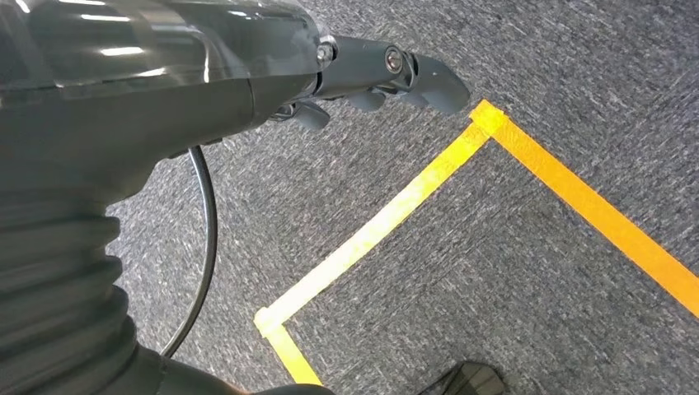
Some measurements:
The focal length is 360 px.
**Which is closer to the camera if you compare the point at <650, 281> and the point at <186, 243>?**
The point at <650, 281>.

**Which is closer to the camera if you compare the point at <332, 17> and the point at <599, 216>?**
The point at <599, 216>.

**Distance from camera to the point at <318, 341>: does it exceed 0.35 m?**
Yes.

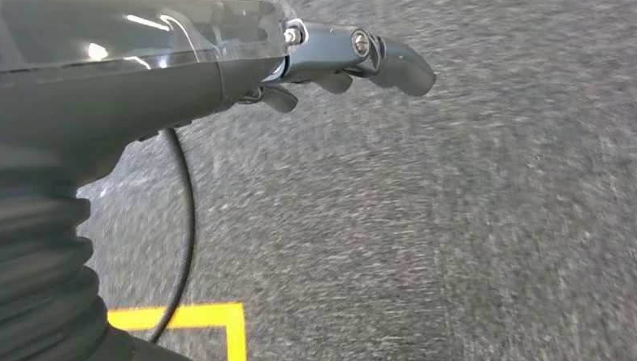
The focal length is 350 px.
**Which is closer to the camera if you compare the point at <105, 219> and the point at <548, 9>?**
The point at <548, 9>.

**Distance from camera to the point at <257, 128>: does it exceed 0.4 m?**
Yes.

